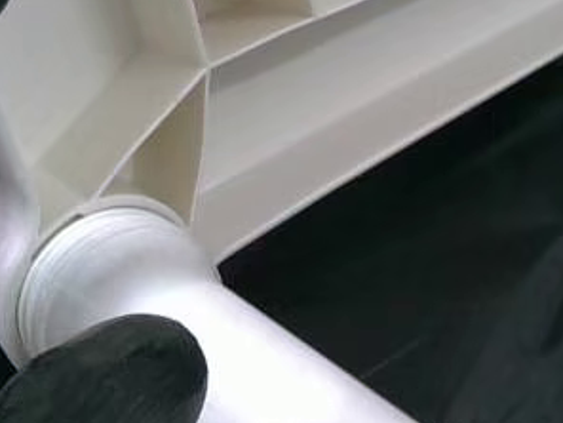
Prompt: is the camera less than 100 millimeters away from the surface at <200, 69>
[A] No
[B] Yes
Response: A

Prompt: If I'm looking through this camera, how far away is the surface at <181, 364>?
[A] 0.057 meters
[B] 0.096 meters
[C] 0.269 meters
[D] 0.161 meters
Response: B

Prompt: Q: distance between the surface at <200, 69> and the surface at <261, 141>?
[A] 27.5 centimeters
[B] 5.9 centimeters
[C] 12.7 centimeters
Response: B

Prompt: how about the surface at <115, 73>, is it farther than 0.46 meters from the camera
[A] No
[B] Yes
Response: A

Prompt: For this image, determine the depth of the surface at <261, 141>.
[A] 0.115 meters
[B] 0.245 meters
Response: B

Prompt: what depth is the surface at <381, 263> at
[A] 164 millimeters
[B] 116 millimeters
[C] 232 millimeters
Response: C

